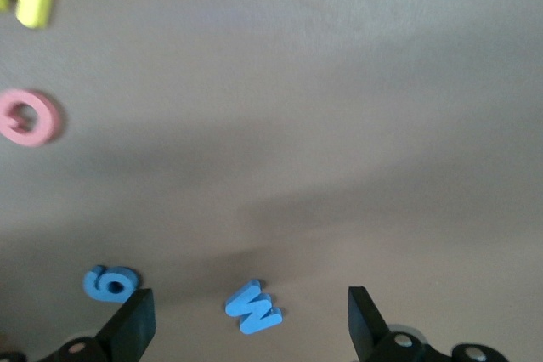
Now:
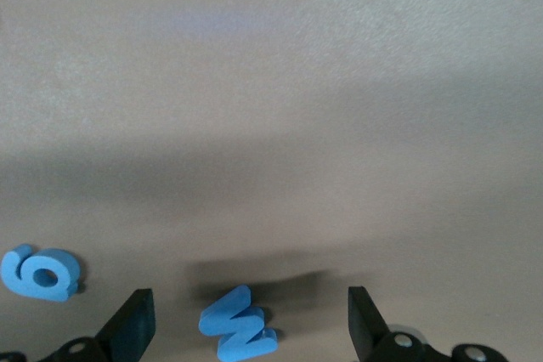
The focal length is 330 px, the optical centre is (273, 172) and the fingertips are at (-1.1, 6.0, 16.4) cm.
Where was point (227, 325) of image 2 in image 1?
[245, 308]
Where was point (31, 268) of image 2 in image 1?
[104, 282]
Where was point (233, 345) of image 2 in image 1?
[251, 321]
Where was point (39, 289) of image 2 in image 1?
[111, 295]
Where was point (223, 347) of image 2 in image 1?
[244, 323]
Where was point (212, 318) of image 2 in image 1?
[234, 304]
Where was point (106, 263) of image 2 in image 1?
[154, 272]
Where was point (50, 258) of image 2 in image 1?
[116, 274]
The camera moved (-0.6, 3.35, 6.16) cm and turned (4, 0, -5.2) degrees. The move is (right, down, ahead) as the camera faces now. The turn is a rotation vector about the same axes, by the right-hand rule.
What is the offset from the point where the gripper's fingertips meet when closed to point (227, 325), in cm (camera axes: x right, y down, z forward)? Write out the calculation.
In image 1: (245, 308)
Lens distortion: small
Without the rotation = (245, 308) rotated by (-4, 0, 5.2) degrees = (230, 333)
Shift in y = 333 - 325 = 8 px, too small to triangulate
Estimated depth ≈ 16.7 cm
Right of the camera = (x - centre x) × depth / focal length = (227 - 273) × 16.7 / 330 = -2.3 cm
Down from the camera = (y - centre y) × depth / focal length = (325 - 172) × 16.7 / 330 = 7.7 cm
From the fingertips = (right, down, depth) - fingertips = (-2.3, 7.7, 16.7) - (-1.1, 6.0, 16.4) = (-1.2, 1.7, 0.3) cm
If I closed now, would that point be between the fingertips? no
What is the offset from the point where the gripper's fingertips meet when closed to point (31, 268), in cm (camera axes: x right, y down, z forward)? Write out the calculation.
In image 1: (104, 282)
Lens distortion: small
Without the rotation = (104, 282) rotated by (-4, 0, 5.2) degrees = (89, 292)
Shift in x = 89 - 31 = 58 px
Pixels from centre = 89 - 273 = -184 px
Depth = (focal length × move right - pixels from centre × move ahead) / shift = (330 × (-0.6) - (-184) × 6.16) / 58 = (-198 - (-1133.44)) / 58 = 935.44 / 58 = 16.1 cm
Right of the camera ≈ -12.0 cm
Down from the camera ≈ 4.8 cm
From the fingertips = (right, down, depth) - fingertips = (-12.0, 4.8, 16.1) - (-1.1, 6.0, 16.4) = (-10.9, -1.2, -0.3) cm
If I closed now, would that point be between the fingertips? no
